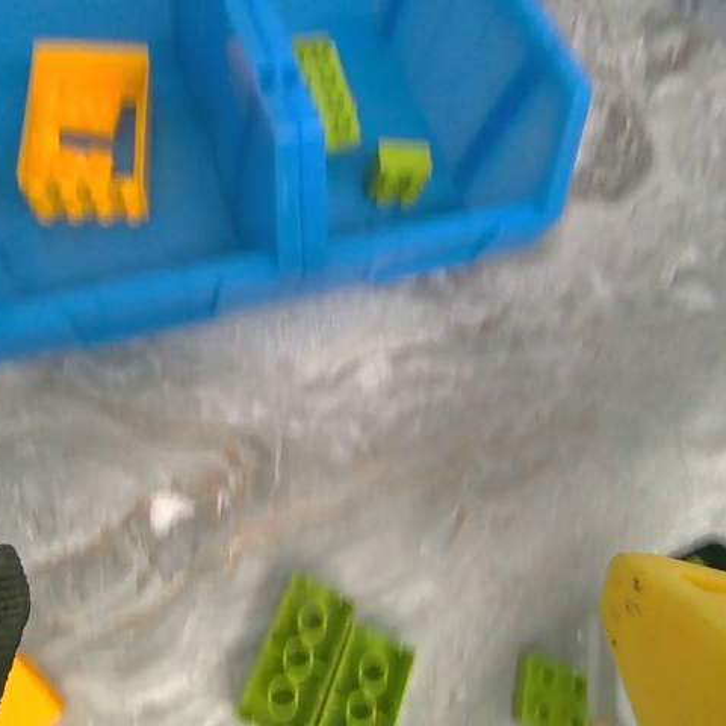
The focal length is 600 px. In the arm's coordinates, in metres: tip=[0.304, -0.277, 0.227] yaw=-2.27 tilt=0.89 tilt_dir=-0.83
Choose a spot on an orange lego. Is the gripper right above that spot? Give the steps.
Orange lego: pixel (85, 83)
Spot straight below the gripper: (239, 622)
Offset right in the image: about -0.107 m
Offset up in the image: about 0.292 m
Image right, in the arm's axes = (cos(yaw), sin(yaw)) = (cos(-2.27), sin(-2.27)) = (-0.644, -0.765)
Image up, in the arm's axes = (-sin(yaw), cos(yaw)) = (0.765, -0.644)
Move = offset right * image right + offset up * image up = -0.107 * (-0.644, -0.765) + 0.292 * (0.765, -0.644) = (0.292, -0.106) m
Target = tip + move = (0.304, -0.277) + (0.292, -0.106) = (0.596, -0.383) m
Distance to move = sqrt(0.292^2 + (-0.106)^2) = 0.311 m
Lined up (within 0.02 m)? 0.311 >= 0.02, so no
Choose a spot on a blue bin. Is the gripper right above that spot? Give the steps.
Blue bin: pixel (259, 220)
Spot straight below the gripper: (239, 622)
Offset right in the image: about -0.002 m
Offset up in the image: about 0.183 m
Image right, in the arm's axes = (cos(yaw), sin(yaw)) = (cos(-2.27), sin(-2.27)) = (-0.644, -0.765)
Image up, in the arm's axes = (-sin(yaw), cos(yaw)) = (0.765, -0.644)
Move = offset right * image right + offset up * image up = -0.002 * (-0.644, -0.765) + 0.183 * (0.765, -0.644) = (0.141, -0.116) m
Target = tip + move = (0.304, -0.277) + (0.141, -0.116) = (0.445, -0.393) m
Distance to move = sqrt(0.141^2 + (-0.116)^2) = 0.183 m
Lined up (within 0.02 m)? 0.183 >= 0.02, so no
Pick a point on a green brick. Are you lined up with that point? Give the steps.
Green brick: pixel (289, 681)
Spot straight below the gripper: (239, 622)
Offset right in the image: about 0.021 m
Offset up in the image: about -0.024 m
Image right, in the arm's axes = (cos(yaw), sin(yaw)) = (cos(-2.27), sin(-2.27)) = (-0.644, -0.765)
Image up, in the arm's axes = (-sin(yaw), cos(yaw)) = (0.765, -0.644)
Move = offset right * image right + offset up * image up = 0.021 * (-0.644, -0.765) + (-0.024) * (0.765, -0.644) = (-0.032, -0.001) m
Target = tip + move = (0.304, -0.277) + (-0.032, -0.001) = (0.272, -0.278) m
Distance to move = sqrt((-0.032)^2 + (-0.001)^2) = 0.032 m
Lined up (within 0.02 m)? 0.032 >= 0.02, so no
